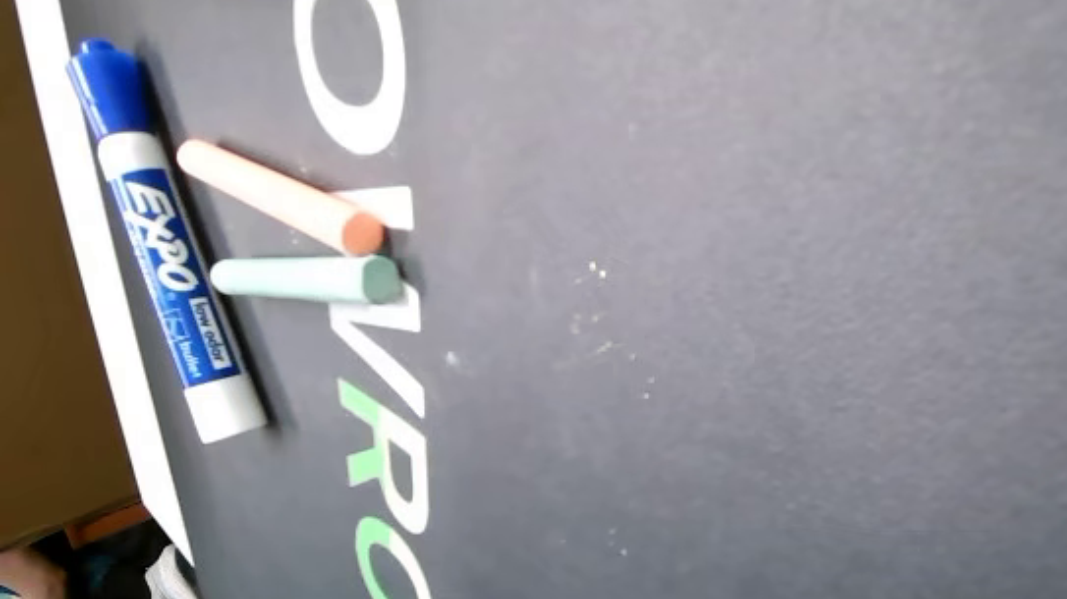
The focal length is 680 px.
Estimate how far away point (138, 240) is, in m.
0.197
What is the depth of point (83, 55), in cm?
18.7
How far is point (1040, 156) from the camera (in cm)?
6.2
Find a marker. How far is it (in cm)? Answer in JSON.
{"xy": [107, 77], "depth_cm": 19.0}
